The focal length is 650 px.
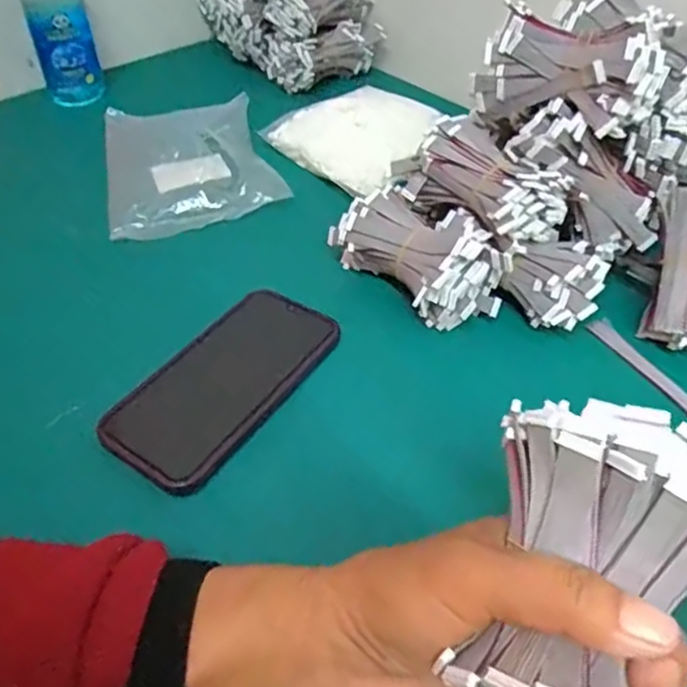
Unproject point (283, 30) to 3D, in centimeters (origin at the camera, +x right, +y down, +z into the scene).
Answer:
(-6.7, -34.9, 69.6)

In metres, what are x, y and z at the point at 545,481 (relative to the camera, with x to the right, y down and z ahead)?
(0.065, 0.044, 0.221)

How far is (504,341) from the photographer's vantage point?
1.521ft

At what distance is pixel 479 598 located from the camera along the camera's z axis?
20.7 centimetres

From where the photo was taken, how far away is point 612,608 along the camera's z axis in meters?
0.194

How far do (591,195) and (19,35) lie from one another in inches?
30.69

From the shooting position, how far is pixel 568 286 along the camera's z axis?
0.425 metres

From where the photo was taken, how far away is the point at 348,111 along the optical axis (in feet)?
1.965

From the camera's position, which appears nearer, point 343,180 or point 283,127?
point 343,180

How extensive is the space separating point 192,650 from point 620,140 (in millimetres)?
384

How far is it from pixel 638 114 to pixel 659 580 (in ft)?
1.000

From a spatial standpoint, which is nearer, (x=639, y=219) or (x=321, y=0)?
(x=639, y=219)

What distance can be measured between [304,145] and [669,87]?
30.5cm

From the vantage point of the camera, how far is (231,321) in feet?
1.461

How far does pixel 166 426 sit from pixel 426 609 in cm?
25.8

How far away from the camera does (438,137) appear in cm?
44.4

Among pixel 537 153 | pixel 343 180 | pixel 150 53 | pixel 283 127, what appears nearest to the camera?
pixel 537 153

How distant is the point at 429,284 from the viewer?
16.67 inches

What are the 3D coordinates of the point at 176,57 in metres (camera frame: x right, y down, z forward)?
(-0.220, -0.377, 0.814)

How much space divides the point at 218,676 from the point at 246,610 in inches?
0.90

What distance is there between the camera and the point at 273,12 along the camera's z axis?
2.286 feet

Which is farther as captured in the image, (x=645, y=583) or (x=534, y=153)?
(x=534, y=153)

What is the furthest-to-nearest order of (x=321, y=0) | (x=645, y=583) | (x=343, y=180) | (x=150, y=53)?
(x=150, y=53) > (x=321, y=0) > (x=343, y=180) > (x=645, y=583)
